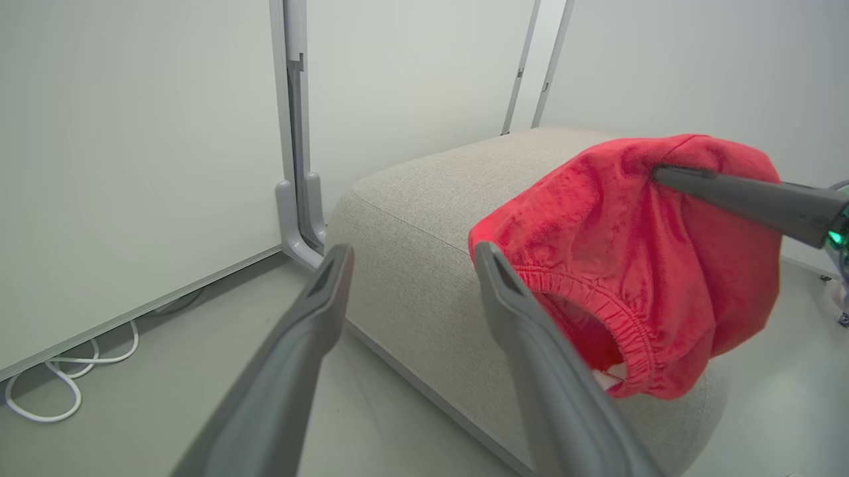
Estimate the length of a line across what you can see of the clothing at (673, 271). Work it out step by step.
Real span ≈ 14.2 cm
Opposite edges: (576, 156), (736, 345)
Apparent span = sqrt((736 - 576)^2 + (345 - 156)^2) = 248 px
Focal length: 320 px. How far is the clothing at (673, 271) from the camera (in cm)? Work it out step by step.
Distance from the camera = focal length * real span / apparent span = 320 * 14.2 / 248 = 18.3 cm
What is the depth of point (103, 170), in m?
0.459
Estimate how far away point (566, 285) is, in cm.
20.3
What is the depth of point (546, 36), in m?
1.264
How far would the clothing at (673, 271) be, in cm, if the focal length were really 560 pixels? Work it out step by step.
Distance from the camera = focal length * real span / apparent span = 560 * 14.2 / 248 = 32.1 cm
